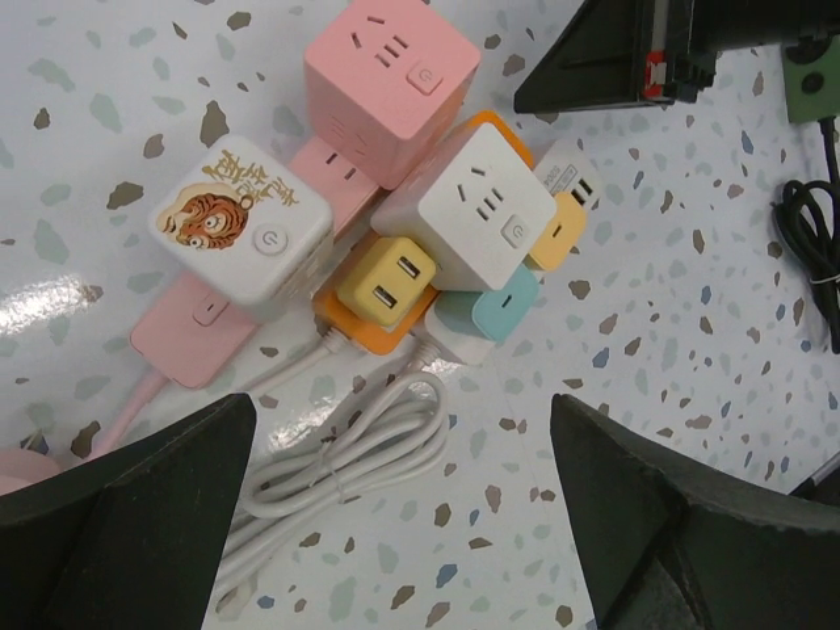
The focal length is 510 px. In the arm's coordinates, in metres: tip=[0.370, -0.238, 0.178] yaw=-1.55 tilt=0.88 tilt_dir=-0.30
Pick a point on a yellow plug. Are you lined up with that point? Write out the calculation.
Yellow plug: at (383, 284)
Spot straight below the gripper: (309, 355)
Gap right in the image ≈ 0.022 m
Gap up in the image ≈ 0.039 m
Image right, in the arm's axes = (cos(yaw), sin(yaw)) = (cos(-1.55), sin(-1.55)) = (0.021, -1.000)
Image up, in the arm's axes = (-sin(yaw), cos(yaw)) = (1.000, 0.021)
Move = gap right · image right + gap up · image up = 0.022 · (0.021, -1.000) + 0.039 · (1.000, 0.021) = (0.039, -0.021) m
Goal = tip + move = (0.370, -0.238) + (0.039, -0.021) = (0.409, -0.259) m
Distance to move = √(0.039² + (-0.021)²) = 0.044 m
Lined up (within 0.02 m)? 0.044 ≥ 0.02, so no
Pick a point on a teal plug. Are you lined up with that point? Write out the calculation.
Teal plug: at (487, 310)
Spot straight below the gripper: (309, 355)
Gap right in the image ≈ 0.079 m
Gap up in the image ≈ 0.026 m
Image right, in the arm's axes = (cos(yaw), sin(yaw)) = (cos(-1.55), sin(-1.55)) = (0.021, -1.000)
Image up, in the arm's axes = (-sin(yaw), cos(yaw)) = (1.000, 0.021)
Move = gap right · image right + gap up · image up = 0.079 · (0.021, -1.000) + 0.026 · (1.000, 0.021) = (0.028, -0.078) m
Goal = tip + move = (0.370, -0.238) + (0.028, -0.078) = (0.398, -0.316) m
Distance to move = √(0.028² + (-0.078)²) = 0.083 m
Lined up (within 0.02 m)? 0.083 ≥ 0.02, so no
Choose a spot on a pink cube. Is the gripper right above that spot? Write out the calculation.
Pink cube: at (389, 84)
Spot straight below the gripper: (309, 355)
Gap right in the image ≈ 0.019 m
Gap up in the image ≈ 0.123 m
Image right, in the arm's axes = (cos(yaw), sin(yaw)) = (cos(-1.55), sin(-1.55)) = (0.021, -1.000)
Image up, in the arm's axes = (-sin(yaw), cos(yaw)) = (1.000, 0.021)
Move = gap right · image right + gap up · image up = 0.019 · (0.021, -1.000) + 0.123 · (1.000, 0.021) = (0.123, -0.016) m
Goal = tip + move = (0.370, -0.238) + (0.123, -0.016) = (0.493, -0.254) m
Distance to move = √(0.123² + (-0.016)²) = 0.124 m
Lined up (within 0.02 m)? 0.124 ≥ 0.02, so no
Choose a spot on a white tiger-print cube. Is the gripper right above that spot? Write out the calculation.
White tiger-print cube: at (250, 223)
Spot straight below the gripper: (309, 355)
Gap right in the image ≈ -0.037 m
Gap up in the image ≈ 0.060 m
Image right, in the arm's axes = (cos(yaw), sin(yaw)) = (cos(-1.55), sin(-1.55)) = (0.021, -1.000)
Image up, in the arm's axes = (-sin(yaw), cos(yaw)) = (1.000, 0.021)
Move = gap right · image right + gap up · image up = -0.037 · (0.021, -1.000) + 0.060 · (1.000, 0.021) = (0.059, 0.038) m
Goal = tip + move = (0.370, -0.238) + (0.059, 0.038) = (0.429, -0.200) m
Distance to move = √(0.059² + 0.038²) = 0.070 m
Lined up (within 0.02 m)? 0.070 ≥ 0.02, so no
